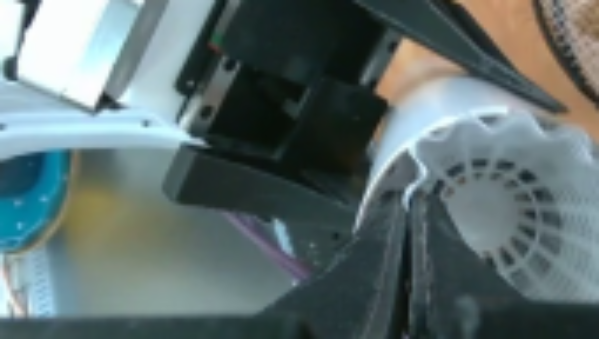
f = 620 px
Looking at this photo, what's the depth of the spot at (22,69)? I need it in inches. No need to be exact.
8 inches
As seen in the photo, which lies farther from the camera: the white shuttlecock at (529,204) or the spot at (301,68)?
The spot at (301,68)
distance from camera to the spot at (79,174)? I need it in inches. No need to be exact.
33 inches
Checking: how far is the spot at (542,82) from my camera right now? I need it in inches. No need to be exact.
18 inches
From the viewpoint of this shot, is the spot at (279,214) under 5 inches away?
No
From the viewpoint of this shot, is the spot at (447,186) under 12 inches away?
Yes
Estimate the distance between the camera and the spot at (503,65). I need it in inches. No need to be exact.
9 inches
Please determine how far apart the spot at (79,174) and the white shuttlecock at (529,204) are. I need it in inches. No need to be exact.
29 inches
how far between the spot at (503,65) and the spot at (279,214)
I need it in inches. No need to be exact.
4 inches
